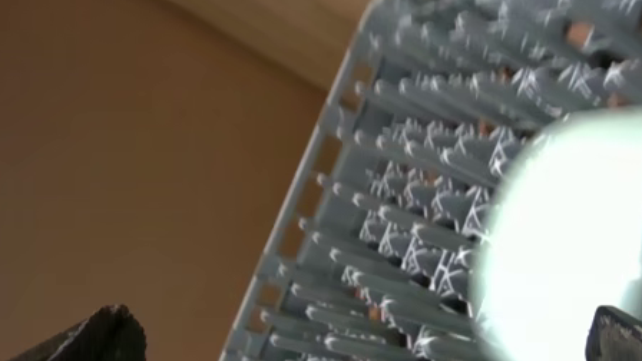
Is the pale bowl at x=611, y=237 left or right of the gripper, and by how much?
1: right: 7.4 cm
2: left: 7.4 cm
=> 1: right: 7.4 cm
How far away along the pointing direction is the pale bowl at x=611, y=237 from the gripper fingertips?
1: 32.2 cm
2: 8.7 cm
3: 4.5 cm
4: 16.7 cm
=> 3: 4.5 cm
